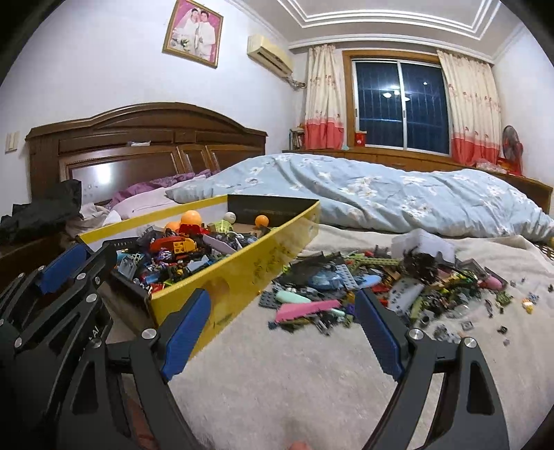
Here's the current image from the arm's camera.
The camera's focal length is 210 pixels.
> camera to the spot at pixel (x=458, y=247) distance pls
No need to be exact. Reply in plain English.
42 cm, roughly.
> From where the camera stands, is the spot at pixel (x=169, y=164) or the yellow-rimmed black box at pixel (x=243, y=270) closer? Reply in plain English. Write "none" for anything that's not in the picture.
Pretty sure it's the yellow-rimmed black box at pixel (x=243, y=270).
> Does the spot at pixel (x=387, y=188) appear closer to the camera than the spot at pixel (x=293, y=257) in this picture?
no
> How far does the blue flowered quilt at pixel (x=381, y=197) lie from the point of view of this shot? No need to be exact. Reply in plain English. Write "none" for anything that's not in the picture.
Its depth is about 66 cm.
